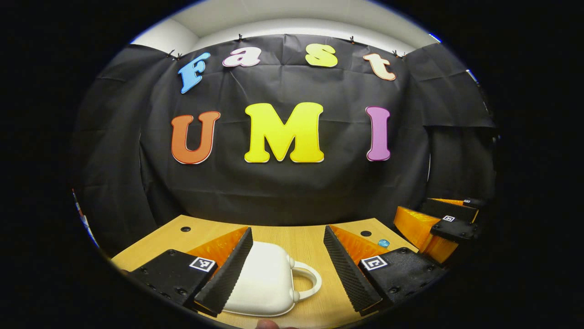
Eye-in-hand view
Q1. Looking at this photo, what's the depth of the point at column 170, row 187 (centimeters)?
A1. Close to 59.1 centimeters.

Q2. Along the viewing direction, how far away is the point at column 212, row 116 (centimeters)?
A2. I'd say 59.4 centimeters.

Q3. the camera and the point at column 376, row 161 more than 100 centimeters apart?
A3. nope

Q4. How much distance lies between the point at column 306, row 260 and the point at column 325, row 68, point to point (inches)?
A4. Best guess: 38.6 inches.

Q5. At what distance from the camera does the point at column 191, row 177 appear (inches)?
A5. I'd say 23.9 inches.

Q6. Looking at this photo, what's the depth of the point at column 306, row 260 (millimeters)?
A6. About 383 millimeters.

